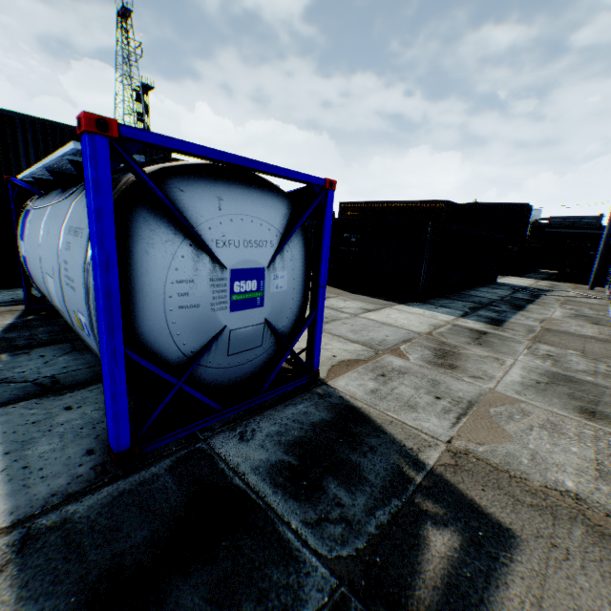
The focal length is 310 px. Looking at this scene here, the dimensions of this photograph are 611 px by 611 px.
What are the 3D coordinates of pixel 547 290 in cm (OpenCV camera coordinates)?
(1388, -85, 1752)

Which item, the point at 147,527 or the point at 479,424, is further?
the point at 479,424

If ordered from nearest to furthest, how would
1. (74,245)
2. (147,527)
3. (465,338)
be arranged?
1. (147,527)
2. (74,245)
3. (465,338)

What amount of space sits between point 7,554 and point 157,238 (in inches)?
101

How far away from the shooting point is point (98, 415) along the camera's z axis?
3629 mm

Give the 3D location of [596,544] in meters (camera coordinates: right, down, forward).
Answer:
(2.35, 1.93, 2.47)

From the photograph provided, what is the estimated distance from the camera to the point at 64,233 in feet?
12.0

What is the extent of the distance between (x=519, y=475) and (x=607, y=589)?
1039mm

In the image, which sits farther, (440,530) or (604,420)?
(604,420)

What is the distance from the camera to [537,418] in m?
4.24

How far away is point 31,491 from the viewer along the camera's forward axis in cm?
258

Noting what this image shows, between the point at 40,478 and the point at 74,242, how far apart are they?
7.50 ft

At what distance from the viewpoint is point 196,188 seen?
122 inches

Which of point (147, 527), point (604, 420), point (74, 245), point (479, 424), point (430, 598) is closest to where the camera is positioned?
point (430, 598)

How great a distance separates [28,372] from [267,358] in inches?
140

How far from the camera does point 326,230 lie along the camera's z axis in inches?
173

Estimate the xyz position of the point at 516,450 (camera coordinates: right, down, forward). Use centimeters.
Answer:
(245, 168, 355)

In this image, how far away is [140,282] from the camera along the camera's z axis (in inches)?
113

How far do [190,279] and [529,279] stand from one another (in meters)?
27.2

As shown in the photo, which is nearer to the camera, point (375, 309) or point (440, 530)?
point (440, 530)

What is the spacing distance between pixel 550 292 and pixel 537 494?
710 inches

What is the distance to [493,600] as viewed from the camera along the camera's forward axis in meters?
2.03

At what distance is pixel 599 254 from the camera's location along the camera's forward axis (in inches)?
731
